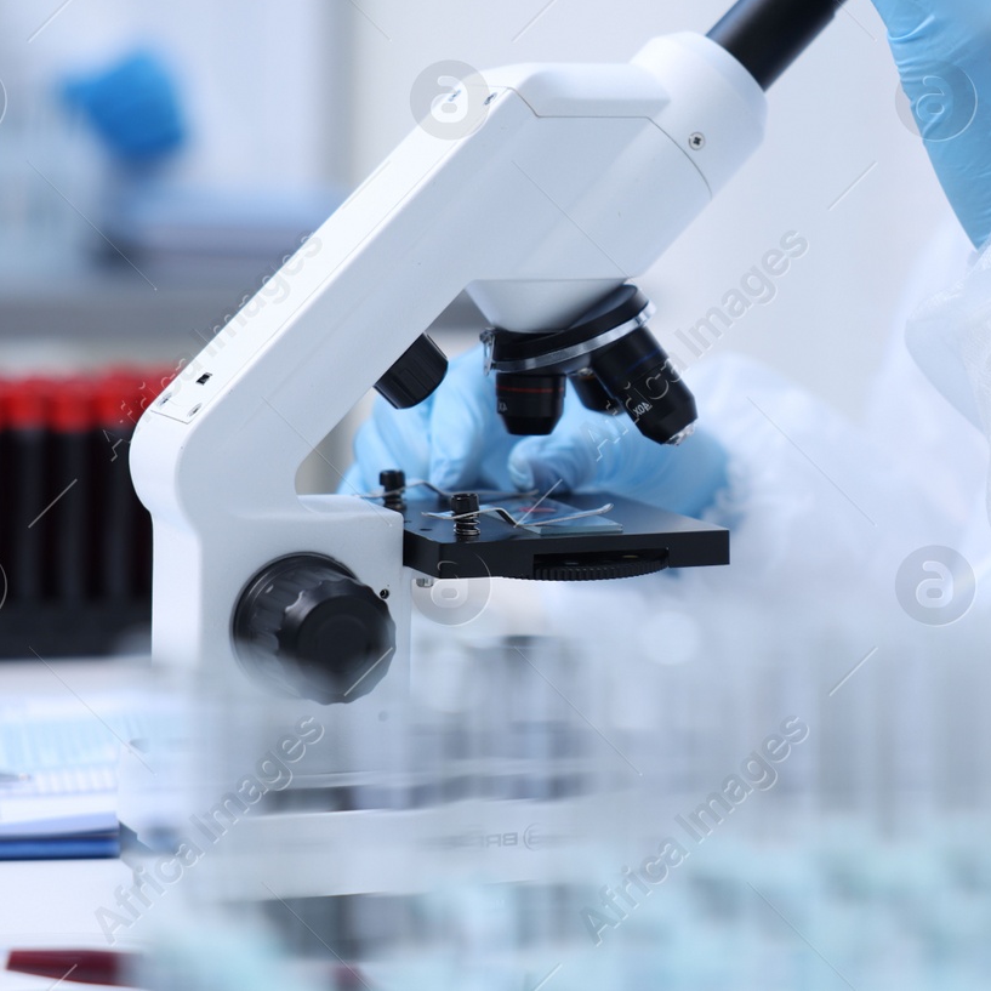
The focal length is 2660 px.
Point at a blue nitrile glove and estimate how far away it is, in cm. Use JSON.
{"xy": [981, 6], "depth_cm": 83.5}
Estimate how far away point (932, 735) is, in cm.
59.7
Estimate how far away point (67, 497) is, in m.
1.02
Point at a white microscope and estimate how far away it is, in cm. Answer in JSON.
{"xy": [372, 312], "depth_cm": 72.8}
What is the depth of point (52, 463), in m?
1.02
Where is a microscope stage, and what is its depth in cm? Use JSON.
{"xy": [557, 540], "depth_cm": 73.8}
